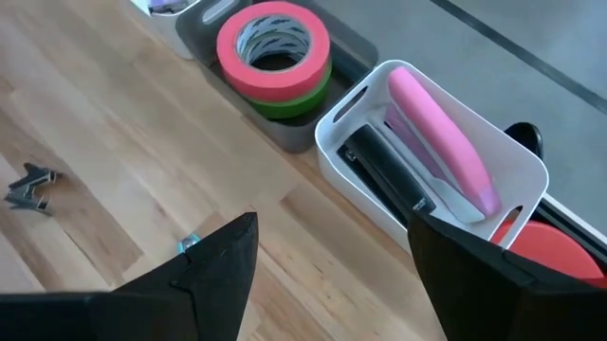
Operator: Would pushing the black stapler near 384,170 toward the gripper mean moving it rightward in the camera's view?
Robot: no
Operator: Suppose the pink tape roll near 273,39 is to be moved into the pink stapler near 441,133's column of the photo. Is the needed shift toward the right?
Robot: yes
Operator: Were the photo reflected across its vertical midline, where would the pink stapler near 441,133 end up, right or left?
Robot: left
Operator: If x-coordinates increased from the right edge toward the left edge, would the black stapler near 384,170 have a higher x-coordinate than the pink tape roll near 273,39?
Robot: no
